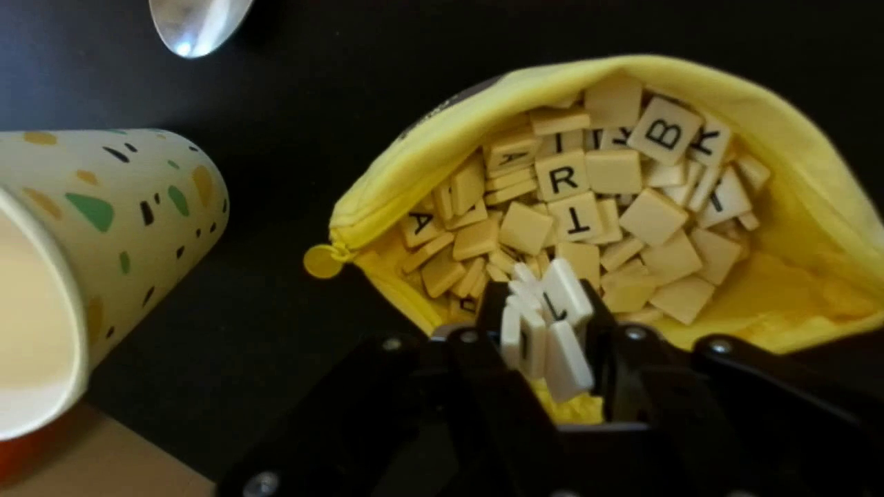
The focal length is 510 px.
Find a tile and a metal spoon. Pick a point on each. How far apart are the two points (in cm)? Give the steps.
Tile: at (667, 126), depth ~ 17.4 cm
Metal spoon: at (197, 23), depth ~ 18.2 cm
Difference in the image plane ~ 17.0 cm
Depth difference = 18.2 - 17.4 = 0.8 cm
Total distance = sqrt(difference in the image plane**2 + depth difference**2) = sqrt(17.0**2 + 0.8**2) = 17.0 cm
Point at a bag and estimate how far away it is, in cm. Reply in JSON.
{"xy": [799, 297], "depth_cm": 17.5}
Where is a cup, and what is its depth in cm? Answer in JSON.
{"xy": [114, 204], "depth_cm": 15.1}
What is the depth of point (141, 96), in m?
0.216
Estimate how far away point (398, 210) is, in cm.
16.9
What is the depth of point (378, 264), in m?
0.181
